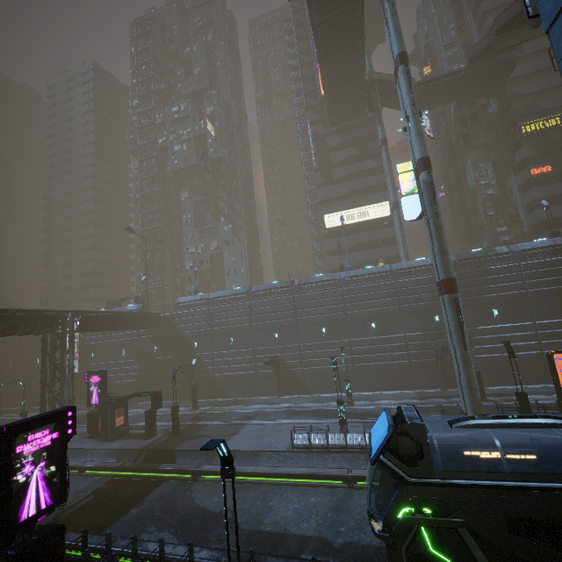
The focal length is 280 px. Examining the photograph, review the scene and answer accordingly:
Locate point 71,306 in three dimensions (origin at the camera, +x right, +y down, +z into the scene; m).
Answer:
(-48.26, 5.97, 64.75)

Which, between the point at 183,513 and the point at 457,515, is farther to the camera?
the point at 183,513

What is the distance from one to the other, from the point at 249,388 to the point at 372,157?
4137 cm

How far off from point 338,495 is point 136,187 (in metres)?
68.1

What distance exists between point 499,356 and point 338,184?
32.8 metres

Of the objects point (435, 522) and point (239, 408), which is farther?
point (239, 408)

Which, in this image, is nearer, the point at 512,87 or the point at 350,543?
the point at 350,543

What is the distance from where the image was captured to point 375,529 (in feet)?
28.8

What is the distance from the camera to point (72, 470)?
21672mm

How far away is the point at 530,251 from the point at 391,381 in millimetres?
19720

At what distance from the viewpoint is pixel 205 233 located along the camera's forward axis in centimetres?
5797

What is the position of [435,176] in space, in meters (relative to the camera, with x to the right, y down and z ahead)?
(31.20, -20.95, 56.56)

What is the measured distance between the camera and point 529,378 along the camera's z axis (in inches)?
1083

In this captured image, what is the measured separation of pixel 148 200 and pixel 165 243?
10.9 metres

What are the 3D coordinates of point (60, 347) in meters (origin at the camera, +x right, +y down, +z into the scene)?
(-21.54, 6.47, 27.41)

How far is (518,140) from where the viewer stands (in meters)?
39.2

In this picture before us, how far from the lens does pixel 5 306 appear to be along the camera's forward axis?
6291cm

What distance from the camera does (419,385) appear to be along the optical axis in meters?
30.2

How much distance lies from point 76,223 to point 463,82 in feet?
265

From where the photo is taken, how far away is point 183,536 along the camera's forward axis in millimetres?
13398

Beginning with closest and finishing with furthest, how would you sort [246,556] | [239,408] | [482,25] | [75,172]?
[246,556]
[239,408]
[482,25]
[75,172]

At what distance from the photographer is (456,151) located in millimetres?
44719

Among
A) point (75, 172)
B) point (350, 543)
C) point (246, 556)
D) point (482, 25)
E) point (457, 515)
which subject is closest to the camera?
point (457, 515)
